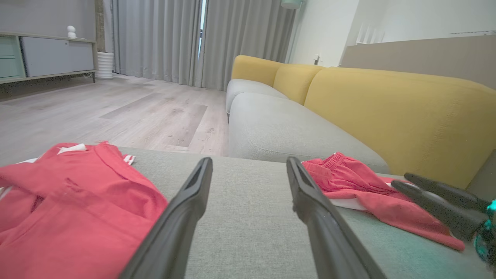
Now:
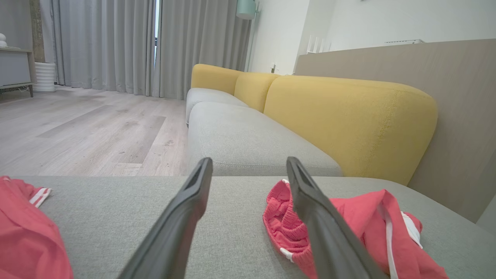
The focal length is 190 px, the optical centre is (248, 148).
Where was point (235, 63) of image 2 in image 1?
[276, 54]
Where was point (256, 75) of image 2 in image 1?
[298, 67]
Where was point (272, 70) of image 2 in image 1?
[316, 62]
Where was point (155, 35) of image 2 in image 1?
[201, 27]
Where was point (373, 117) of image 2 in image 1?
[432, 114]
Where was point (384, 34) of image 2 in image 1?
[449, 24]
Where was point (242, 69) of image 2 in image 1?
[283, 60]
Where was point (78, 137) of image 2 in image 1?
[133, 120]
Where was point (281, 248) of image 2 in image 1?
hidden
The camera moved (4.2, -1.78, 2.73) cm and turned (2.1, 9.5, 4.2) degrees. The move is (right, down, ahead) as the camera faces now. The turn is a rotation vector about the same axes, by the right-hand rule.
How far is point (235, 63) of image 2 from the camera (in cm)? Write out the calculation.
In image 1: (276, 54)
Lens distortion: small
With the camera's turn undone = (276, 54) rotated by (-2.1, -9.5, -4.2) degrees = (238, 63)
Disparity in x = 238 - 235 = 3 px, too small to triangulate
Depth ≈ 339.1 cm
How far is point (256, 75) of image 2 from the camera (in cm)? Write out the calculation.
In image 1: (298, 67)
Lens distortion: small
With the camera's turn undone = (298, 67) rotated by (-2.1, -9.5, -4.2) degrees = (259, 75)
Disparity in x = 259 - 256 = 3 px, too small to triangulate
Depth ≈ 193.0 cm
